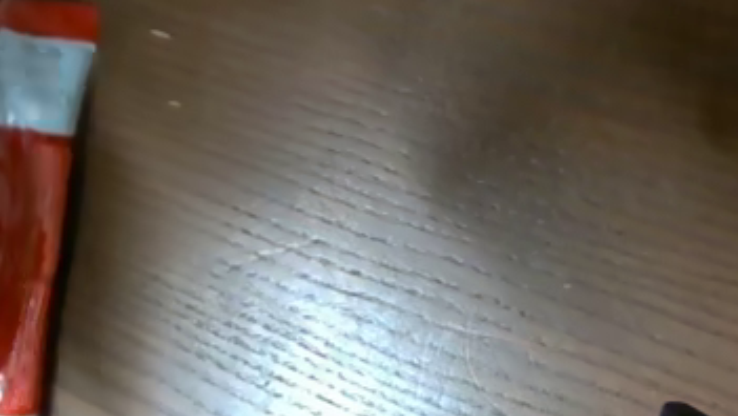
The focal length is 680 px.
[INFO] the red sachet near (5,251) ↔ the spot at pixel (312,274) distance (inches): 3
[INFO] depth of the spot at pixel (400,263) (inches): 6
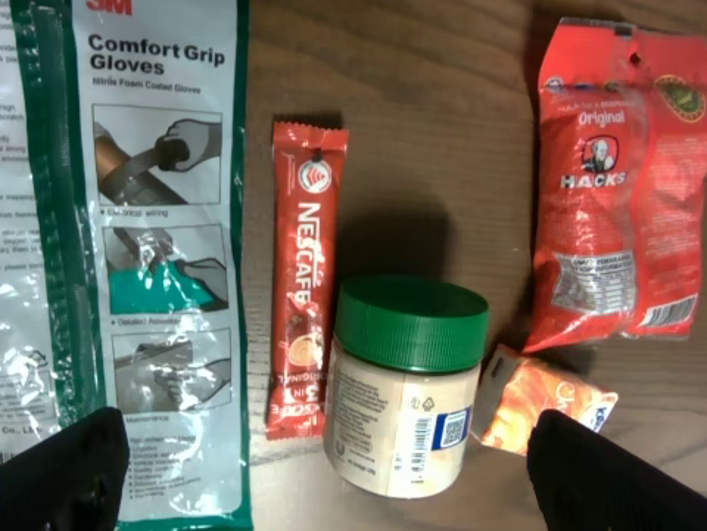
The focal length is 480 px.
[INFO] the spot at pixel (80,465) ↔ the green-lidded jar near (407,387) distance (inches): 5
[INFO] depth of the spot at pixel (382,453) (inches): 8
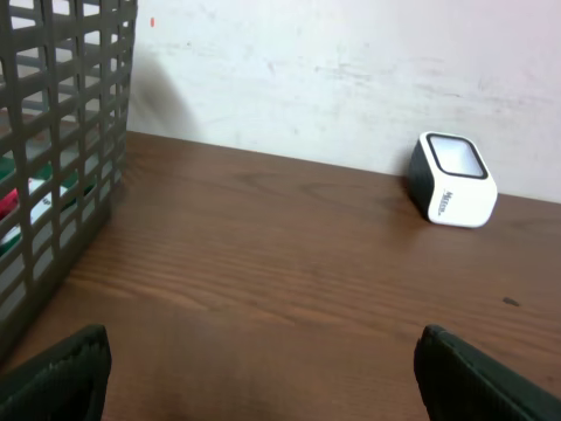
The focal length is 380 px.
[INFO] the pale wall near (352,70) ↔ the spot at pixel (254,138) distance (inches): 7
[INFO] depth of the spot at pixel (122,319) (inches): 11
